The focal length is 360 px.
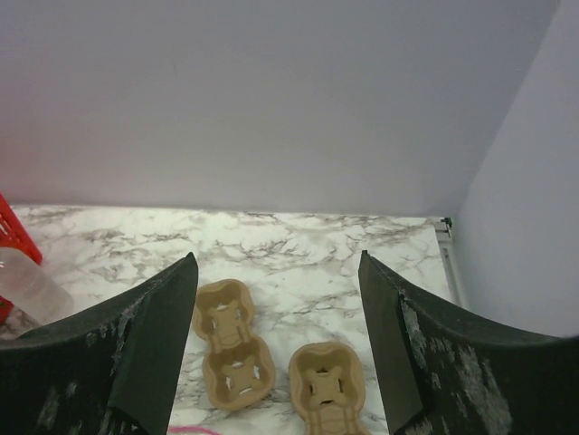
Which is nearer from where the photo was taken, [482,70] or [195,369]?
[482,70]

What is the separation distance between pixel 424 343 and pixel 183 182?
0.729 meters

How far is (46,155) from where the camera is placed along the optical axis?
2.346 ft

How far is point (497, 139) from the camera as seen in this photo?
23.79 inches

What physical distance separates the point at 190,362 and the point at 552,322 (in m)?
0.536

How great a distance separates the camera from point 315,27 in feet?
1.623

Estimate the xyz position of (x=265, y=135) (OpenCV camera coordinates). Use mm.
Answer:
(-48, -151, 643)

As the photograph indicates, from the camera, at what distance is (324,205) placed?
2.539 ft

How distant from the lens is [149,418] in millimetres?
99

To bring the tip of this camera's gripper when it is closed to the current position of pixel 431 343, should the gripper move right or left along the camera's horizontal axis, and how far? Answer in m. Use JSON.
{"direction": "right", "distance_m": 0.036}

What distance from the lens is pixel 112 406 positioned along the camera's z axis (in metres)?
0.079

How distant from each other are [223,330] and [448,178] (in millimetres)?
505

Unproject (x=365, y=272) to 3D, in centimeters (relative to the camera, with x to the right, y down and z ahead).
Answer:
(2.9, 2.1, 14.1)

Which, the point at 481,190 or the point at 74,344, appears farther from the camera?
the point at 481,190

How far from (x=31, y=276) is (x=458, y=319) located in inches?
25.98

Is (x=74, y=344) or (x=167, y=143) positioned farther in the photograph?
(x=167, y=143)

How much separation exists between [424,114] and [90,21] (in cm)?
53.0

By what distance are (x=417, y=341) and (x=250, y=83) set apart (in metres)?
0.551

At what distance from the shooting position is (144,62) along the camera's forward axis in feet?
1.806

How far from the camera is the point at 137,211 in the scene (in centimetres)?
81.0

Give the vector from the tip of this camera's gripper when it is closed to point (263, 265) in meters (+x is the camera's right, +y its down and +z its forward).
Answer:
(-0.050, 0.071, 0.559)

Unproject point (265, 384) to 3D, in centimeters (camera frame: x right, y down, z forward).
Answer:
(-4.0, 24.7, 53.0)

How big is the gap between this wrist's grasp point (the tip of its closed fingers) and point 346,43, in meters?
0.458

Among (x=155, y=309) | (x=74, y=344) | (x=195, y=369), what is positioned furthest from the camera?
(x=195, y=369)

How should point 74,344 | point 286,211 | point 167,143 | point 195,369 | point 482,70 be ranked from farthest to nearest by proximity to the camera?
point 286,211 > point 167,143 > point 195,369 > point 482,70 > point 74,344

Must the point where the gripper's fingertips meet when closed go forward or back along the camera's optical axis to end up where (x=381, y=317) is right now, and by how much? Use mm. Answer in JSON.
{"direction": "back", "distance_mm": 33}

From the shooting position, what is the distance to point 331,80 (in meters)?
0.552
